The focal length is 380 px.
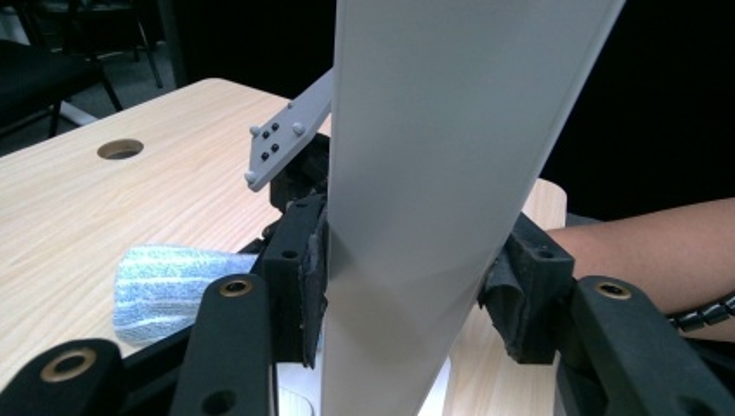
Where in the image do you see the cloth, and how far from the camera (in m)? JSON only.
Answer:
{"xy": [169, 281], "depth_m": 0.238}

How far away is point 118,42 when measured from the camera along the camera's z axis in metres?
2.03

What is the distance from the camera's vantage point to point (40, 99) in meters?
1.01

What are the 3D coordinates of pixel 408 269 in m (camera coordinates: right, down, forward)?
(0.010, 0.015, 0.090)

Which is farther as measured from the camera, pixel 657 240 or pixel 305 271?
pixel 657 240

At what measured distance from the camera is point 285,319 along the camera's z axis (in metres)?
0.07

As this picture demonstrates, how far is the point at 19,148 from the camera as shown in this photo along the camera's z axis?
141.7 cm

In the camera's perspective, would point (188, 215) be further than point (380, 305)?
Yes

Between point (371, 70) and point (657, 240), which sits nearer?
point (371, 70)

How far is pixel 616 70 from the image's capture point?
82.5 cm

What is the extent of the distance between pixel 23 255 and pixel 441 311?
0.38 m

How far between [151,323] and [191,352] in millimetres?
220

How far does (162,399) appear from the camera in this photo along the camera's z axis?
0.198 ft

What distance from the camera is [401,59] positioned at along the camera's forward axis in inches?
2.48

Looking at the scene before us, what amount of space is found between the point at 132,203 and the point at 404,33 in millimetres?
408

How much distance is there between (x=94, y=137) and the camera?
47.4 cm

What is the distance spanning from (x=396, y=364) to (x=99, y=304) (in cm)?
27.9

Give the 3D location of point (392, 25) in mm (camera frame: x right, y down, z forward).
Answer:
(4, -29, 60)
